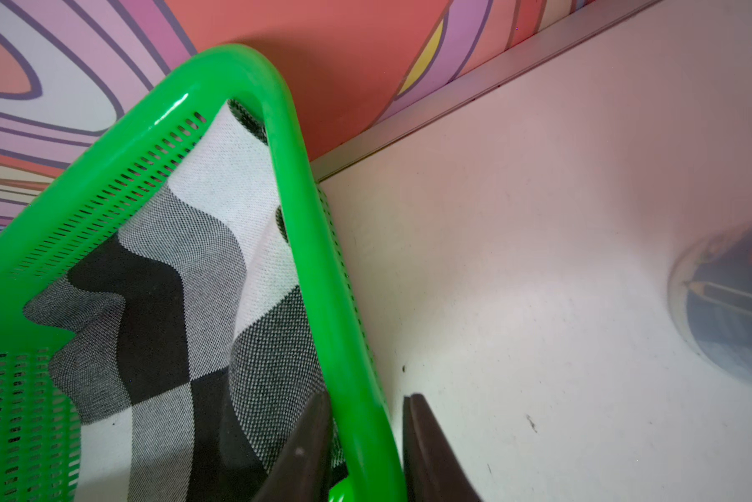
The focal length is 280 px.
Operator: how much up/down does the arm need to go, in the tool frame, to face the basket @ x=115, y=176 straight on
A. 4.6 cm up B. 4.6 cm down
Robot: A. 4.6 cm up
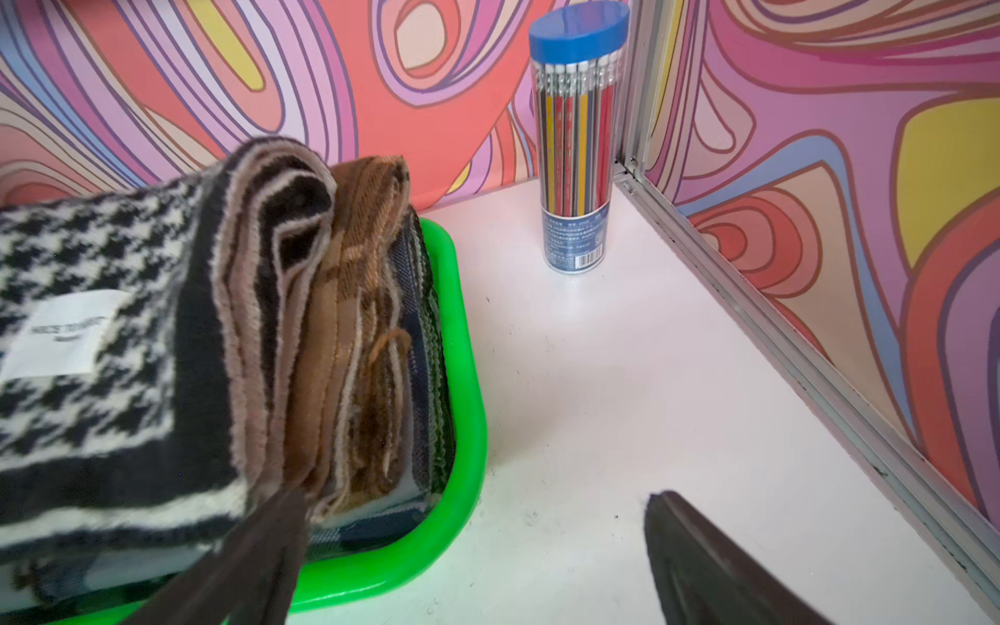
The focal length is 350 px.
Operator: how much up/down does the arm need to go, in the tool frame, to face the blue lid straight on
A. 13.8 cm down B. 13.8 cm up
Robot: B. 13.8 cm up
